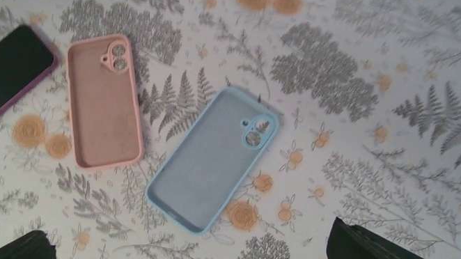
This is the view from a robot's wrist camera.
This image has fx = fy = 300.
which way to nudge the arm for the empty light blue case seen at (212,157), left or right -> right
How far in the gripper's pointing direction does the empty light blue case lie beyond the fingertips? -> 21.0 cm in the pointing direction.
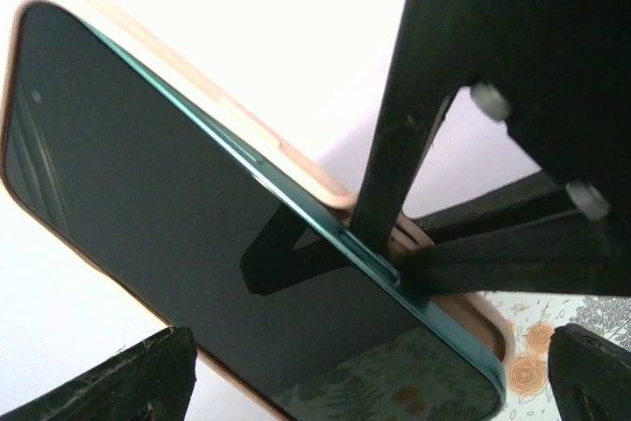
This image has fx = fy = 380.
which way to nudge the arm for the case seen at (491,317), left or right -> right
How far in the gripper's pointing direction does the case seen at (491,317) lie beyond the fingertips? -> 0.9 cm in the pointing direction.
